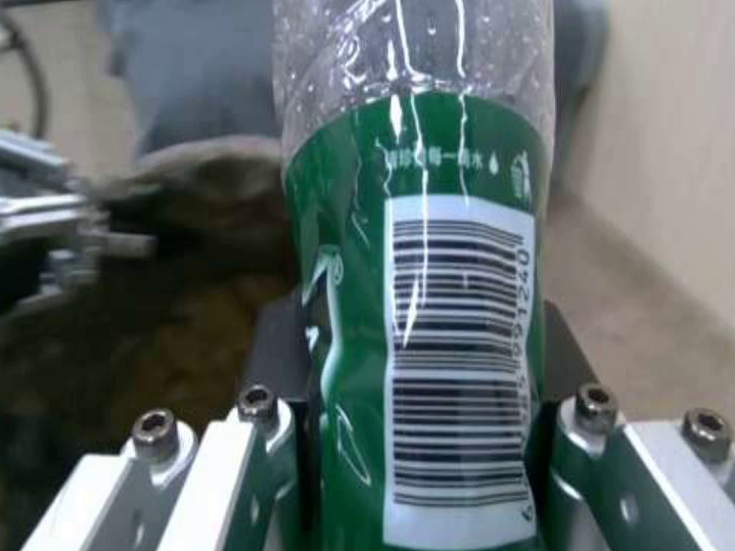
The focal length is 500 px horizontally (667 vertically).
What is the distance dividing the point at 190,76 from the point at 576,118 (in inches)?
29.04

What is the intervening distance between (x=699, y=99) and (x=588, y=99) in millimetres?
213

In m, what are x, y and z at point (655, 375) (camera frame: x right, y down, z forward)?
(0.420, 0.110, 0.730)

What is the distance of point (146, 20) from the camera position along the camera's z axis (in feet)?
2.216

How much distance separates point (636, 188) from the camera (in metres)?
0.917

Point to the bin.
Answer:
(121,345)

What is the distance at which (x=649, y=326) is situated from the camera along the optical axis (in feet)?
2.620

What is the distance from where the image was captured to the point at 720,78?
0.747 meters

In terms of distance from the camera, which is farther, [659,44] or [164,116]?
[659,44]

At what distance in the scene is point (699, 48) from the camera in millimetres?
765

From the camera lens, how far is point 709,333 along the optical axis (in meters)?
0.792

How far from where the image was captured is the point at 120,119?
121.7 centimetres

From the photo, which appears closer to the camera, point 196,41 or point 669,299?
point 196,41

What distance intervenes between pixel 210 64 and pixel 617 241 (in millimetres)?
753

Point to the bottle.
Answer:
[412,271]

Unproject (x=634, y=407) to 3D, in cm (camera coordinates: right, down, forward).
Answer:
(37.2, 13.9, 69.7)

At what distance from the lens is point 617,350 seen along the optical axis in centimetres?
76.2

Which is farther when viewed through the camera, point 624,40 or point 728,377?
point 624,40

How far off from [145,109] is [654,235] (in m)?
0.843
